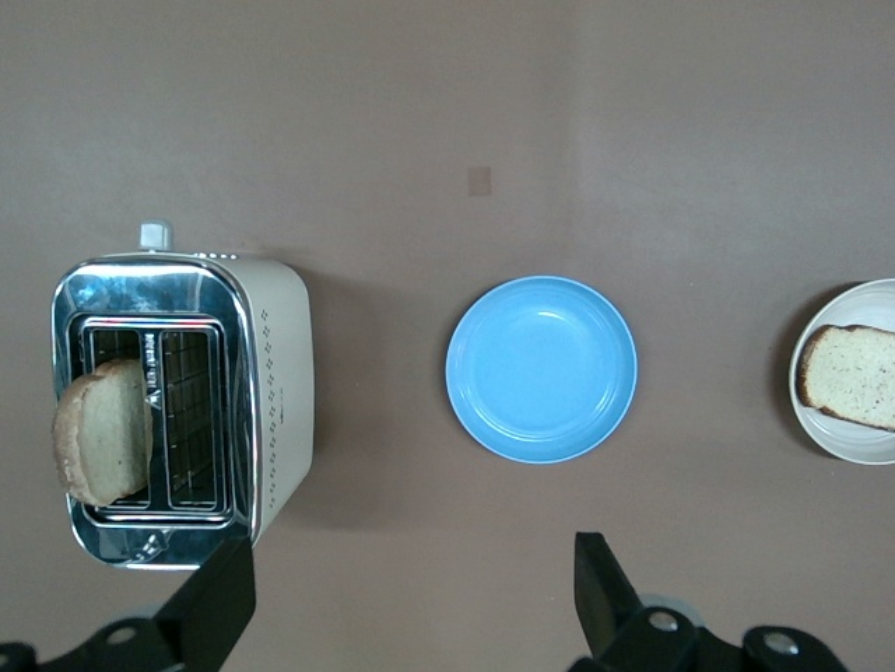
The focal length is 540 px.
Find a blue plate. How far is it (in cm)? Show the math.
Pixel: (543, 370)
Endpoints: (445, 370), (638, 370)
Apparent size = 638 - 445 = 193 px
Physical size ~ 20.2 cm
Depth = focal length * physical size / apparent size = 540 * 20.2 / 193 = 56.5 cm
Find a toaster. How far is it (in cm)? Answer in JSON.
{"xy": [266, 394], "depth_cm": 42.8}
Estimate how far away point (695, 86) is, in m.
0.545
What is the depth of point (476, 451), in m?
0.600
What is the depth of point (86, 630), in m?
0.632
